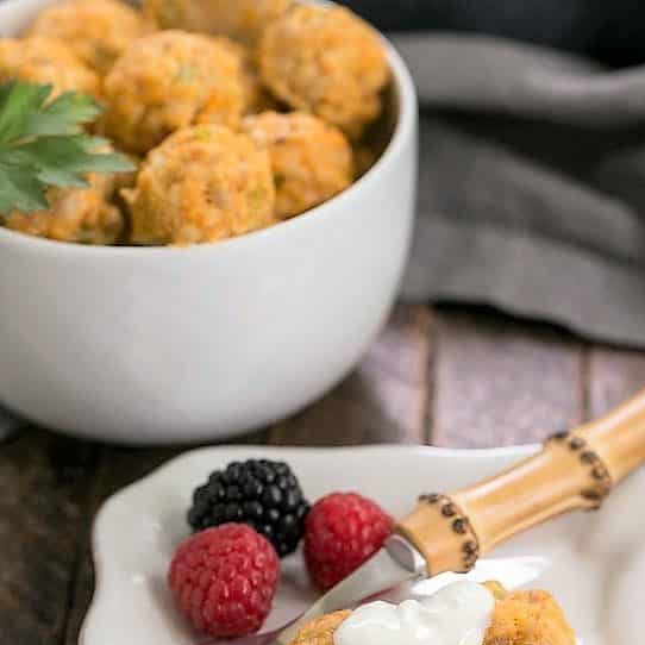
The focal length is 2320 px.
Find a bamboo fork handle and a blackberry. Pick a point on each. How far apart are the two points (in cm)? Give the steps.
Bamboo fork handle: pixel (576, 464), depth ≈ 54.8 cm
Blackberry: pixel (254, 501), depth ≈ 54.1 cm
Offset across the image ≈ 7.6 cm
Depth offset = 54.8 − 54.1 = 0.7 cm
Straight-line distance = √(offset across the image² + depth offset²) = √(7.6² + 0.7²) = 7.6 cm
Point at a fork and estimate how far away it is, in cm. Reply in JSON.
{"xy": [429, 545], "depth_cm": 52.6}
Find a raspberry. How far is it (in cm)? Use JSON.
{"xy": [225, 580], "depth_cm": 51.9}
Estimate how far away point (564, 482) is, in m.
0.545
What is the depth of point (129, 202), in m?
0.553
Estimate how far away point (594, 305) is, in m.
0.659
